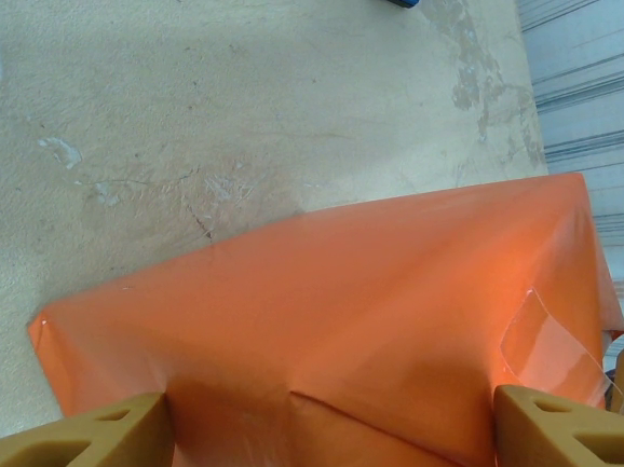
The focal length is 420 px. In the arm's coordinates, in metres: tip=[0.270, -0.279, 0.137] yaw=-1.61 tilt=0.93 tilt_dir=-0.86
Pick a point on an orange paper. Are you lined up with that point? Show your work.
Orange paper: at (329, 349)
Going straight down, the gripper lands at: (327, 408)
Gap right in the image ≈ -0.019 m
Gap up in the image ≈ 0.016 m
Image right, in the arm's axes = (cos(yaw), sin(yaw)) = (cos(-1.61), sin(-1.61)) = (-0.039, -0.999)
Image up, in the arm's axes = (-sin(yaw), cos(yaw)) = (0.999, -0.039)
Move = gap right × image right + gap up × image up = -0.019 × (-0.039, -0.999) + 0.016 × (0.999, -0.039) = (0.017, 0.018) m
Target = tip + move = (0.270, -0.279) + (0.017, 0.018) = (0.287, -0.261) m
Length of the move = √(0.017² + 0.018²) = 0.025 m
Lined up (within 0.02 m)? 0.025 ≥ 0.02, so no
